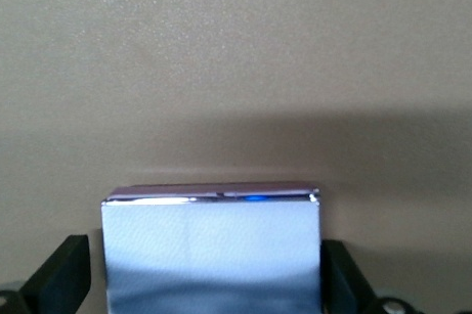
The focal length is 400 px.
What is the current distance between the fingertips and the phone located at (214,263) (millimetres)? 33 millimetres
